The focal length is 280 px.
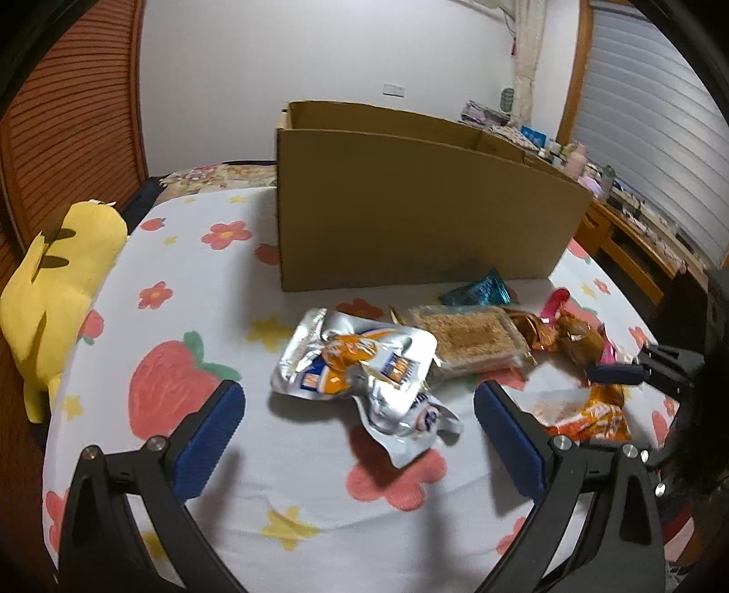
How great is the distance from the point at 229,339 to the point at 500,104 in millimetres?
2728

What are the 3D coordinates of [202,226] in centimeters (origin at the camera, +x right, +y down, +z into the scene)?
(-18.0, -8.6, 27.2)

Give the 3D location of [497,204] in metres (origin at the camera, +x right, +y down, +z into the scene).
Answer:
(0.106, -0.076, 0.191)

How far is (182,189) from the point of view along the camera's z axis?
2.806 ft

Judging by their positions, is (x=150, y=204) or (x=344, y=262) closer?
(x=344, y=262)

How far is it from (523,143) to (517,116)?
0.923 ft

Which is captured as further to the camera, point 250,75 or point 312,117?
point 250,75

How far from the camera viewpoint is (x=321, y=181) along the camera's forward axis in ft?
0.503

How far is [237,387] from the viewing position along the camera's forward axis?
0.104m

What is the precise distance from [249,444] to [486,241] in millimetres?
229

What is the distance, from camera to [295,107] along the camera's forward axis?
0.291m

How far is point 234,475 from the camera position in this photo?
11.2 cm

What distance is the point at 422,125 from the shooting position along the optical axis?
0.342 meters

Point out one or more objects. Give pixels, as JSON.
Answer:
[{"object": "clear tray", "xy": [469, 337]}]

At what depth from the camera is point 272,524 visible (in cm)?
9.8

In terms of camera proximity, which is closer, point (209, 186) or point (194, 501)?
point (194, 501)

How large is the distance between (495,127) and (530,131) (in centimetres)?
27.8

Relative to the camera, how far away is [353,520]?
106 millimetres
